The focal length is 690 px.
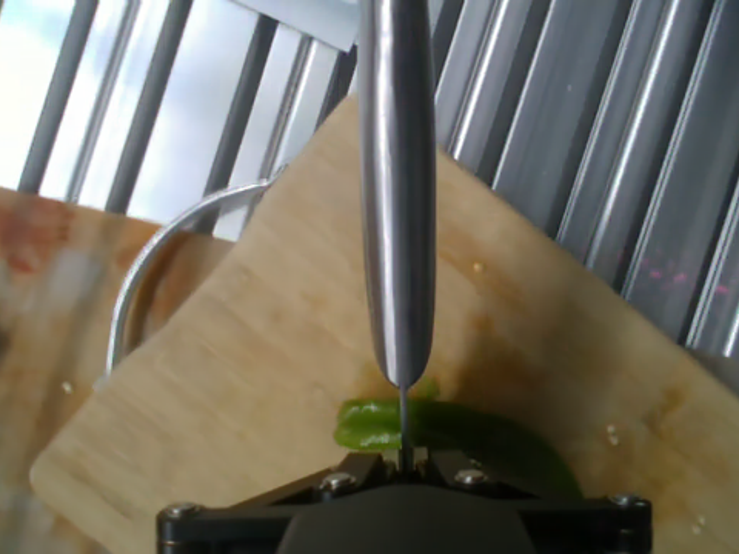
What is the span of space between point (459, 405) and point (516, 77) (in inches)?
6.25

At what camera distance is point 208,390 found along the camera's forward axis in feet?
1.047

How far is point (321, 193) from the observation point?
0.315 meters

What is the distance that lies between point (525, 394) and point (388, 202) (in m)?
0.198

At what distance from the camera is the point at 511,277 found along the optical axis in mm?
316

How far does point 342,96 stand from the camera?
13.06 inches

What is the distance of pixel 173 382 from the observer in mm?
319

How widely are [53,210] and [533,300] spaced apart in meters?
0.225

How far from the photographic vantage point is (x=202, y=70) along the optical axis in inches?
13.04

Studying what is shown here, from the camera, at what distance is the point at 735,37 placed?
1.084ft

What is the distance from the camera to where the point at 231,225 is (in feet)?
1.091

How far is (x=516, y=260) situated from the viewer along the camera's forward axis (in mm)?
316

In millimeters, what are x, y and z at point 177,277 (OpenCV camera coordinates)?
(-89, 0, 332)

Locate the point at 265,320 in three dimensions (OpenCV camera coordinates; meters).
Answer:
(-0.047, 0.020, 0.318)

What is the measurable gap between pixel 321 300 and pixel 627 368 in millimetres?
146

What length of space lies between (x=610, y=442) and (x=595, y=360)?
3.9 centimetres

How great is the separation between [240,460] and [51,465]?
8.3 centimetres

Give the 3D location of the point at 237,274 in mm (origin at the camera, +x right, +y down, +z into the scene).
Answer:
(-59, -1, 317)
